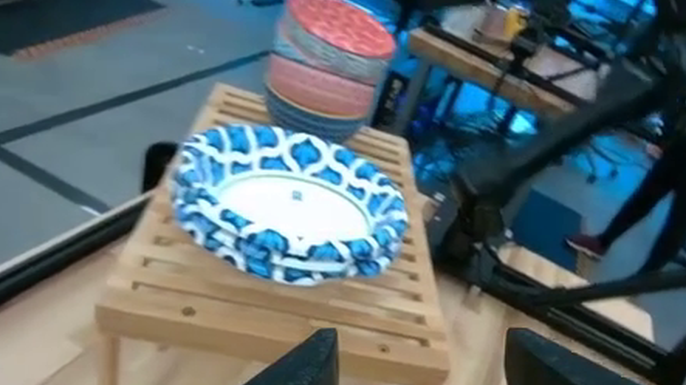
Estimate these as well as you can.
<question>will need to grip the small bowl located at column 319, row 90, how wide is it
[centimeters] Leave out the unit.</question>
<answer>4.0</answer>
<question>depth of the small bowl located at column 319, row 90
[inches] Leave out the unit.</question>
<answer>20.1</answer>
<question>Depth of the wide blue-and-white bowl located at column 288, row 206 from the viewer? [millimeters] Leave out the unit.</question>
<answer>451</answer>
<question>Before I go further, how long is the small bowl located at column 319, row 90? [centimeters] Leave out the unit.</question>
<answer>11.2</answer>
